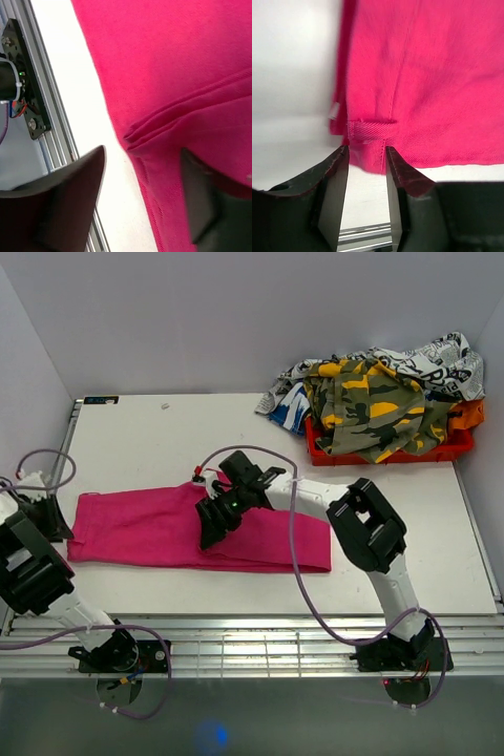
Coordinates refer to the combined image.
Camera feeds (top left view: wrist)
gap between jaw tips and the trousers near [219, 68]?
7.8 centimeters
